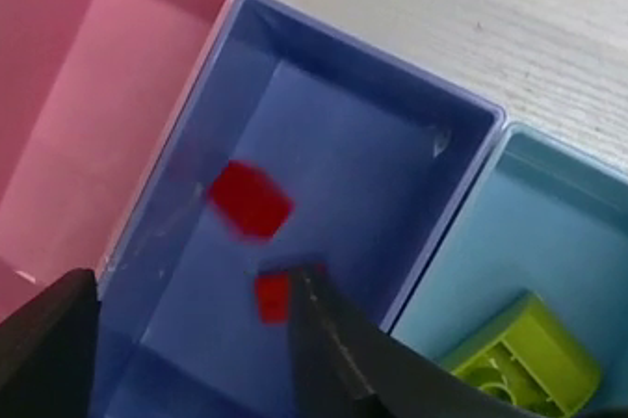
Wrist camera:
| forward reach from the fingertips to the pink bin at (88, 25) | 14.0cm |
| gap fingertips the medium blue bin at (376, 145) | 12.0cm |
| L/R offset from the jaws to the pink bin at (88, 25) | left by 4.2cm |
